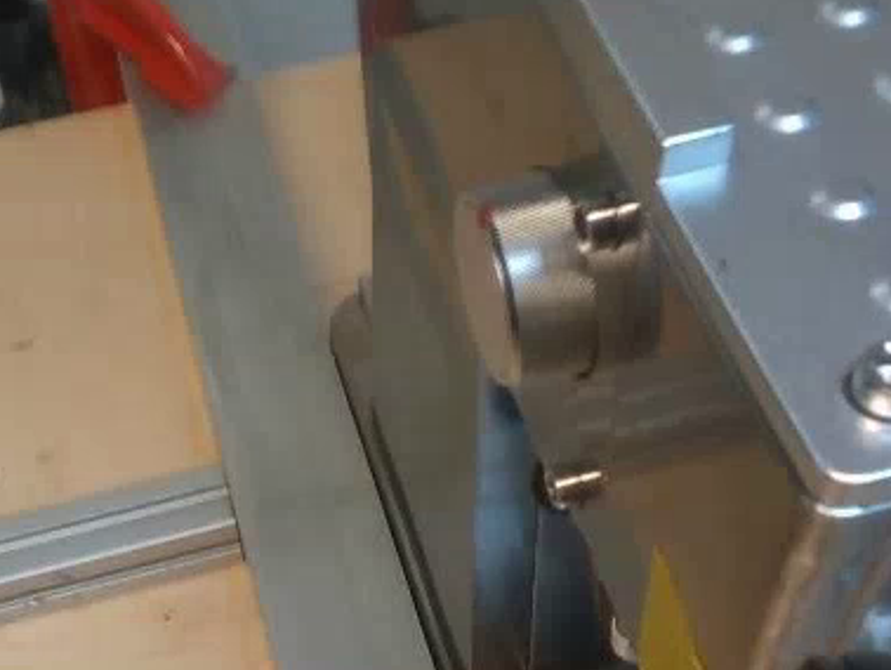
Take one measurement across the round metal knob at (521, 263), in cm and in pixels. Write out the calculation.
Real size ≈ 3.3 cm
Edges: (502, 188), (550, 375)
Size in pixels = √((550 − 502)² + (375 − 188)²) = 193 px
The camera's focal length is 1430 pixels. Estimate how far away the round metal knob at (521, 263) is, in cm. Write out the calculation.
Depth = focal length × real size ÷ size in pixels = 1430 × 3.3 ÷ 193 = 24.5 cm
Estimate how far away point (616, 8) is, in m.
0.21
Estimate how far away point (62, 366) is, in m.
0.63
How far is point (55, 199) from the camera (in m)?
0.70
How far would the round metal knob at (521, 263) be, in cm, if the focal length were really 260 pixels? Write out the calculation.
Depth = focal length × real size ÷ size in pixels = 260 × 3.3 ÷ 193 = 4.4 cm
